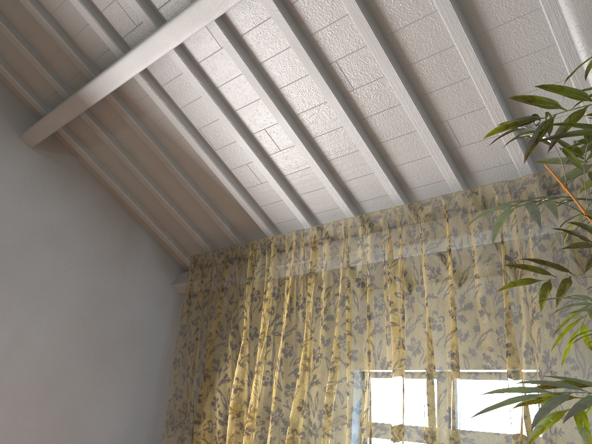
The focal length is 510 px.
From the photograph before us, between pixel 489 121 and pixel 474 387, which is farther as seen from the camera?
pixel 474 387

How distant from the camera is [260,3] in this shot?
2.98 m

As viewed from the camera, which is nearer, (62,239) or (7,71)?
(7,71)

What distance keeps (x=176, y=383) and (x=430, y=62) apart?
45.6ft

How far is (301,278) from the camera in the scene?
12081 mm

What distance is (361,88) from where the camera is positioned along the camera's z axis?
312 centimetres

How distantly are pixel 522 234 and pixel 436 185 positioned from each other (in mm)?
7073

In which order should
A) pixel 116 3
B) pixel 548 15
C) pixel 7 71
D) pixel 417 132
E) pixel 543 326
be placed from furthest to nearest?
1. pixel 543 326
2. pixel 7 71
3. pixel 116 3
4. pixel 417 132
5. pixel 548 15

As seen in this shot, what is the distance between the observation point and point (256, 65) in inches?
130

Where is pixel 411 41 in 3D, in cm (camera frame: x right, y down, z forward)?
(63, -98, 279)

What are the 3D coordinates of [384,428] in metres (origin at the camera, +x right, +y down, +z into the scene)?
(1.94, 4.53, 11.27)

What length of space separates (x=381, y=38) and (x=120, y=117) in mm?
2347

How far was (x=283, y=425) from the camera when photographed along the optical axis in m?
12.7

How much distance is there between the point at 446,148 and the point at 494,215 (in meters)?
7.96

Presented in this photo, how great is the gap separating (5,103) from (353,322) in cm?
966

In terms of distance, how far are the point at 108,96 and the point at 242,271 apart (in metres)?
10.8

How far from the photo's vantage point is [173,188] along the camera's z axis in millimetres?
4577

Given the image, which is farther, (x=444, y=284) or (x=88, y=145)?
(x=444, y=284)

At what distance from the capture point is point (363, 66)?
3.01 m

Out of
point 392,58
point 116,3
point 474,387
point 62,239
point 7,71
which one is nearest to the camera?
point 392,58

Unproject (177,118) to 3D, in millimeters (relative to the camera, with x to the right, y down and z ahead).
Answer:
(-889, -777, 3838)

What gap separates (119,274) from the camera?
16.2 feet

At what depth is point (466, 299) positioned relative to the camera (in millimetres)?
10612
